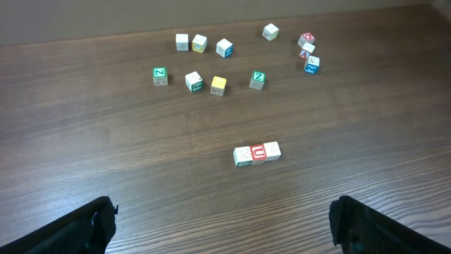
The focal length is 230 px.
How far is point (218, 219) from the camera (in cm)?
41.9
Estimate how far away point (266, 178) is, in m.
0.463
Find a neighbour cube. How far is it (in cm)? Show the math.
Location: (193, 80)
Endpoints: (191, 73), (197, 90)
Apparent size = √((197 - 191)² + (90 - 73)²) = 18 px
True size ≈ 4.0 cm
Depth = focal length · true size / apparent size = 230 · 4.0 / 18 = 51.1 cm
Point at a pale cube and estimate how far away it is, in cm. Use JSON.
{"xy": [182, 42], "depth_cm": 57.9}
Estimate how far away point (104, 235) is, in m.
0.089
